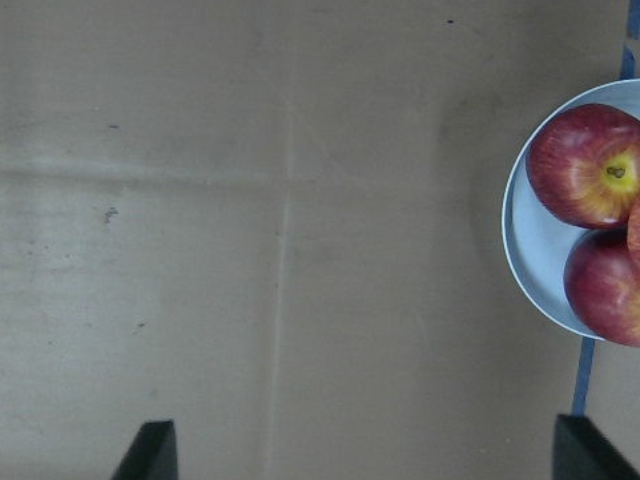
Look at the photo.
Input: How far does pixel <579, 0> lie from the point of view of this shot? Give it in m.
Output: 0.413 meters
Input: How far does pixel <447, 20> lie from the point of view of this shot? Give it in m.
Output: 0.411 meters
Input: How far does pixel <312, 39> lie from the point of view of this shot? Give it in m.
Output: 0.409 meters
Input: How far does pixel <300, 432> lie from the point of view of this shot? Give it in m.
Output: 0.468 meters
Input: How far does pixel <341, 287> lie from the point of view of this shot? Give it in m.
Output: 0.446 meters
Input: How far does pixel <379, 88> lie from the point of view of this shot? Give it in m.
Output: 0.418 meters
